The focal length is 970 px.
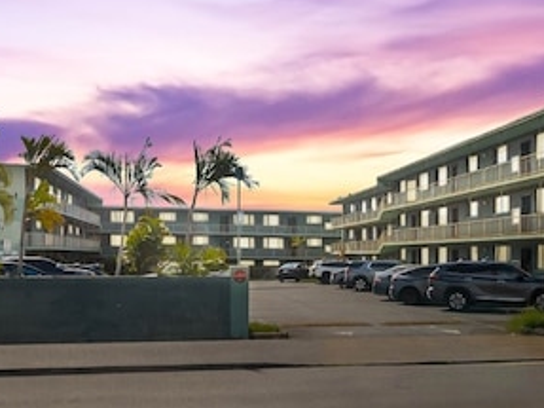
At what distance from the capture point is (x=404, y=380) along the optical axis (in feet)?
47.0

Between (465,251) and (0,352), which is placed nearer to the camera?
(0,352)

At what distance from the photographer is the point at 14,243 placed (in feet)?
224

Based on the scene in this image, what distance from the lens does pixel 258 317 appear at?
2691cm

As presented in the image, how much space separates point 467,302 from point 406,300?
4.70 m

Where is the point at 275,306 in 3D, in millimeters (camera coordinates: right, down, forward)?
(164, 3413, 32701)

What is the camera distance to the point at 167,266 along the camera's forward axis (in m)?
32.3

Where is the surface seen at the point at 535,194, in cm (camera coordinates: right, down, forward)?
(1295, -43, 4644)

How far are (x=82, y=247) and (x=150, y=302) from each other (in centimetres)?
6389

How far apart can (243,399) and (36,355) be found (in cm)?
666

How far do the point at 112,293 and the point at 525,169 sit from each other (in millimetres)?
28825

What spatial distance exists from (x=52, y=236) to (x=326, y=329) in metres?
53.9

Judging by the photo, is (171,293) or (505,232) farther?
(505,232)

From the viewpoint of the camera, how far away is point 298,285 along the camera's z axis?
5728 cm

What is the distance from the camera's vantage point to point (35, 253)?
237 ft

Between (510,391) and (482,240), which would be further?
(482,240)

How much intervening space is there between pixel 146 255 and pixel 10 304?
54.1ft

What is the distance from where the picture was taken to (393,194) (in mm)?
75198

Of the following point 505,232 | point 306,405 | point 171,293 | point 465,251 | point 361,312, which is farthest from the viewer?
point 465,251

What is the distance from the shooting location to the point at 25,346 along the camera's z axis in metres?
19.6

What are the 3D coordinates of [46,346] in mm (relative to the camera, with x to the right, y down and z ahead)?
(-4290, 2725, 19505)

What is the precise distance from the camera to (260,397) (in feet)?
41.5

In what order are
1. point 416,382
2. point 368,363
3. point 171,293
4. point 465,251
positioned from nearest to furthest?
point 416,382, point 368,363, point 171,293, point 465,251
